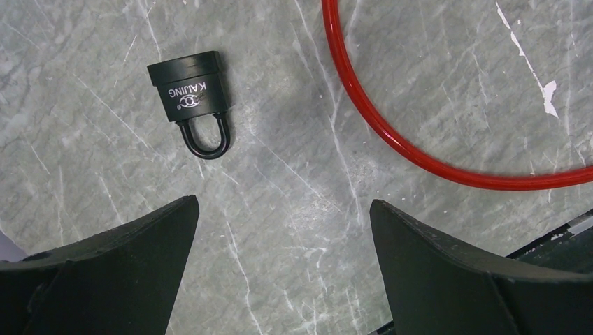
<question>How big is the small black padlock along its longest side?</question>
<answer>8.7 cm</answer>
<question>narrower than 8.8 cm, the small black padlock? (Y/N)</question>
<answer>Y</answer>
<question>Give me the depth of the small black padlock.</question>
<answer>23.7 cm</answer>
